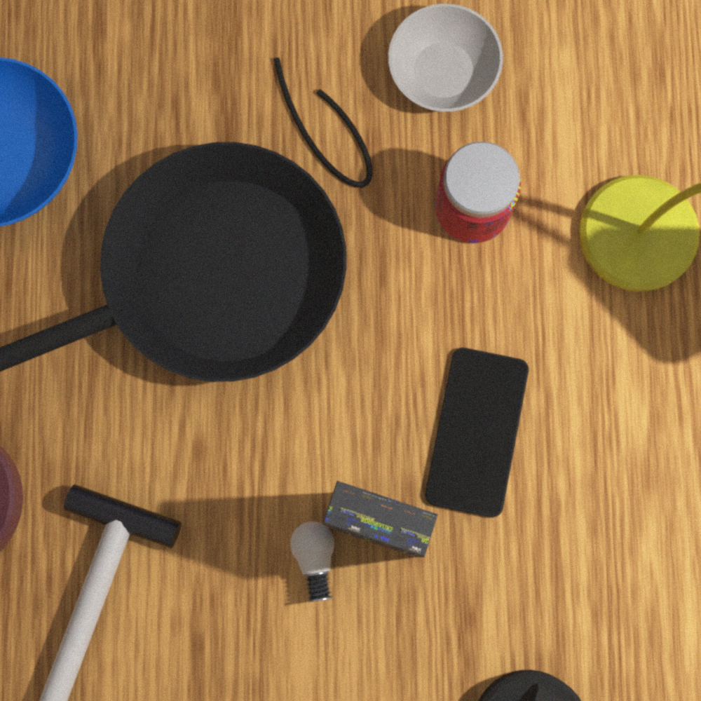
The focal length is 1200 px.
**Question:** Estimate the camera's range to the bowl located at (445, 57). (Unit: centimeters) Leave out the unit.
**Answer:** 123.7

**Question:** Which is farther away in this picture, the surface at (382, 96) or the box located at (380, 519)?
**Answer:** surface at (382, 96)

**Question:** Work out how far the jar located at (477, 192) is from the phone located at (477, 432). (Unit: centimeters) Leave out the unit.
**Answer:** 23.3

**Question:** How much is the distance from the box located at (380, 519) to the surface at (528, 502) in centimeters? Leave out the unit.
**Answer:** 22.9

